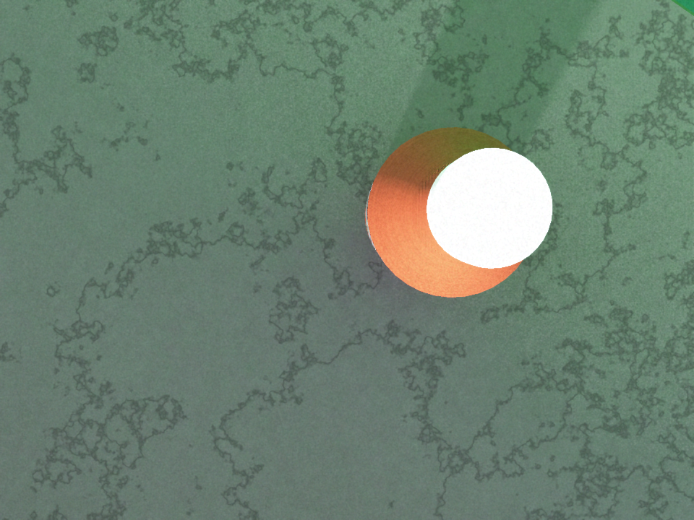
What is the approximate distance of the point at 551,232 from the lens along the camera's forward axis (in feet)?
1.494

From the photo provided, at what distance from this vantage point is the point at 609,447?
0.459 m

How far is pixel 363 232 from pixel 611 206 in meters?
0.126

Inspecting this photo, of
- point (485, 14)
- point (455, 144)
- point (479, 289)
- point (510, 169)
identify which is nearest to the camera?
point (510, 169)

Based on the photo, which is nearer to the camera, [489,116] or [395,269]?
[395,269]

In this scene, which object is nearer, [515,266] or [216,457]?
[515,266]

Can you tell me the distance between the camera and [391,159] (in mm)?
314

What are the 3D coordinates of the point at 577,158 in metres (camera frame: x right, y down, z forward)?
(0.116, -0.051, 0.454)

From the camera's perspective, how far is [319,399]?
18.12 inches

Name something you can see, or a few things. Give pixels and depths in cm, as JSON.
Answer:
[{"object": "bottle", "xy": [459, 211], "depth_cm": 22.5}]

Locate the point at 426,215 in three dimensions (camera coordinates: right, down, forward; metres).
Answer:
(0.022, -0.012, 0.249)

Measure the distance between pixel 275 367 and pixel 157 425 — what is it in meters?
0.067

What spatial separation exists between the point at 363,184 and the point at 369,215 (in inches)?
5.54

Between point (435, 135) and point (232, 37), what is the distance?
18.2 cm

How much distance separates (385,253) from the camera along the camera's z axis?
31.2 cm

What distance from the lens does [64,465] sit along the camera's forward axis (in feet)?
1.520

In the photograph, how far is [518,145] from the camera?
0.454 meters

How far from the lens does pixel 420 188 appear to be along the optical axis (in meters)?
0.278
